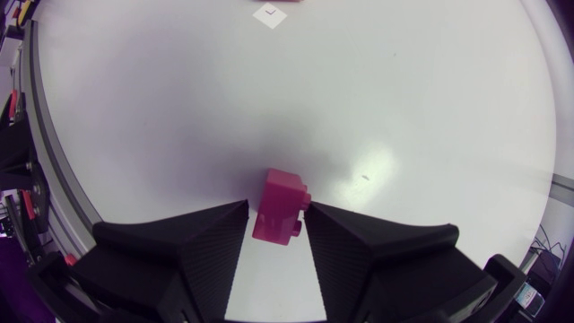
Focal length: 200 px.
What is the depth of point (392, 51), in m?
0.114
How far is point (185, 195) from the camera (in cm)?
12.7
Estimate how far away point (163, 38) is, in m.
0.114
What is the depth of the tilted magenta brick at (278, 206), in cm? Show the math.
Real size ≈ 1.9 cm
Opposite edges: (260, 202), (299, 212)
Apparent size = √((299 − 260)² + (212 − 202)²) = 40 px
Distance from the camera = focal length × real size ÷ apparent size = 200 × 1.9 ÷ 40 = 9.5 cm
